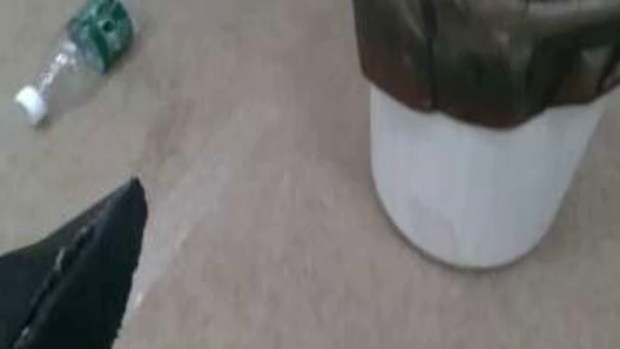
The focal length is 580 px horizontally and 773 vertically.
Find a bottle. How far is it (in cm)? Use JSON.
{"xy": [95, 38], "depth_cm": 66.4}
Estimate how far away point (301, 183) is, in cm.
58.4
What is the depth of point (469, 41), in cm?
38.9
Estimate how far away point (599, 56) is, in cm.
39.0
